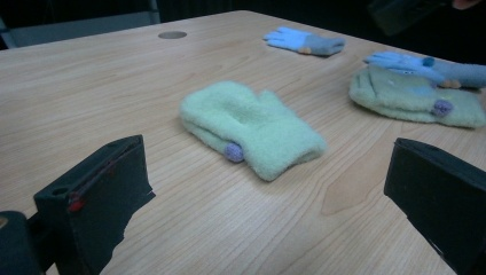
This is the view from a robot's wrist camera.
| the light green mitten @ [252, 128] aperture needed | 0.107 meters. |
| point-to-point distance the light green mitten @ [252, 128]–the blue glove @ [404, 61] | 0.271 meters. |
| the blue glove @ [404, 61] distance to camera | 0.333 meters. |
